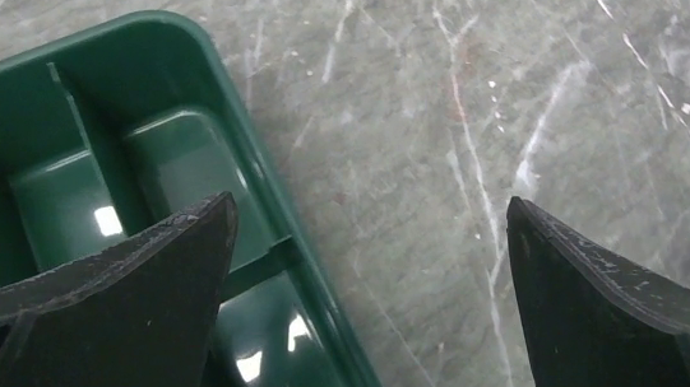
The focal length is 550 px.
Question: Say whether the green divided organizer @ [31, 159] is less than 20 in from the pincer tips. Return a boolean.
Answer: True

